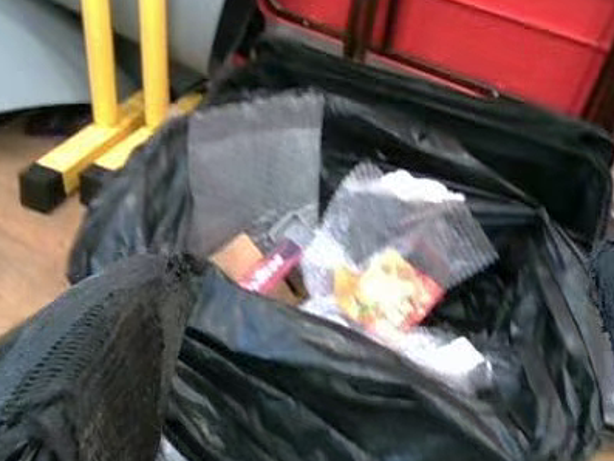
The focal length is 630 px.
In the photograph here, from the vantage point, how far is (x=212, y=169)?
26.12 inches

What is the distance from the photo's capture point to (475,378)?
56.6cm

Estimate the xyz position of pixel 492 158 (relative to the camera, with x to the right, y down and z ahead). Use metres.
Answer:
(0.216, -0.084, 0.722)

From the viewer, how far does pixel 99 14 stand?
0.94 metres

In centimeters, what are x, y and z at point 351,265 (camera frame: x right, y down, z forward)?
(5.0, 3.8, 69.5)

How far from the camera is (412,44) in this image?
1.01 metres

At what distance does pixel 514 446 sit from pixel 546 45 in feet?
2.11

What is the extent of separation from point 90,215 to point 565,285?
45.3 centimetres

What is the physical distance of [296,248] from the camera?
28.37 inches

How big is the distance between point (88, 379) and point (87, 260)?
0.54 m

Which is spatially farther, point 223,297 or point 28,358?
point 223,297

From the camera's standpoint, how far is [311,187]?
0.75 metres

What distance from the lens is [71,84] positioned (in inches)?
41.43

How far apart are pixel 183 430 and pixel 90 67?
65.9cm

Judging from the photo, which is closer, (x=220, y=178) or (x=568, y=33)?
(x=220, y=178)

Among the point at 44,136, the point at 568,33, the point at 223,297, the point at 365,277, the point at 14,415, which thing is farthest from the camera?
the point at 44,136

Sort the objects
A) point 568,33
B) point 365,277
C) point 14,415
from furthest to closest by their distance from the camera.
point 568,33 → point 365,277 → point 14,415

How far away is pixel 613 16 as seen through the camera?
0.84 metres

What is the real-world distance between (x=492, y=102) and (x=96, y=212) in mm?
448

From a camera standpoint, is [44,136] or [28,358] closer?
[28,358]

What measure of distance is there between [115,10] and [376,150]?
0.52 meters

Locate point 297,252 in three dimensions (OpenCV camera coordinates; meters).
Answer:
(-0.010, 0.025, 0.716)

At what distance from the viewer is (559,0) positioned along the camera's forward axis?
2.842 ft
